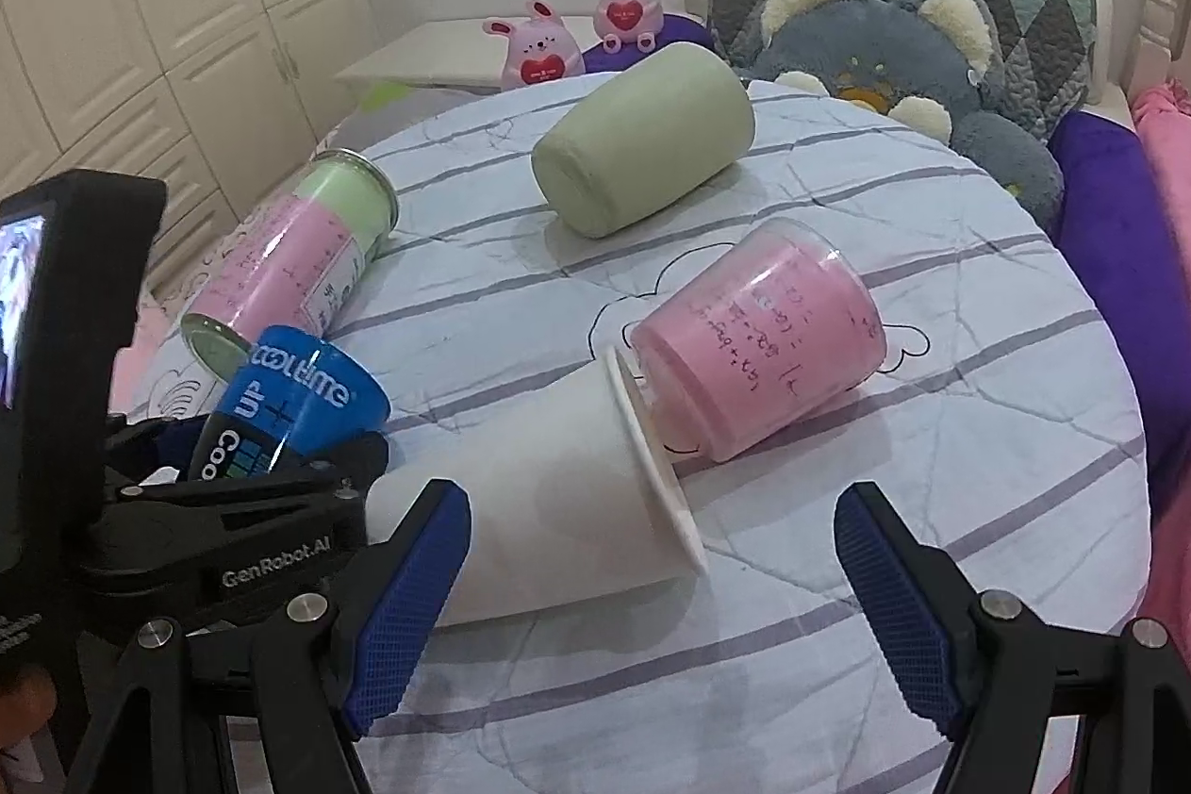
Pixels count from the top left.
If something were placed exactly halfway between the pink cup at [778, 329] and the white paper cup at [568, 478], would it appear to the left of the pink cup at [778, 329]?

yes

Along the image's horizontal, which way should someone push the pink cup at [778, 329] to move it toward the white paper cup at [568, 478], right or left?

left

